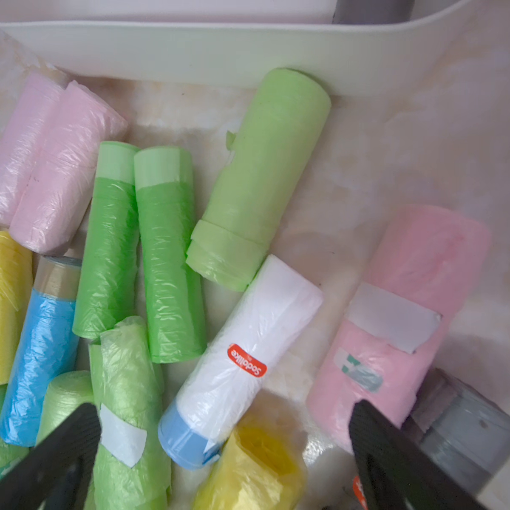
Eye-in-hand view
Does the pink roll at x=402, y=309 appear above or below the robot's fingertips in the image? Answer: above
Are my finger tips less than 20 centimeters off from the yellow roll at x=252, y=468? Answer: yes
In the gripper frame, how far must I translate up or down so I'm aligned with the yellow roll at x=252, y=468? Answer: down 10.0 centimeters
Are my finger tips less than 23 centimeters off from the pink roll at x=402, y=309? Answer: yes
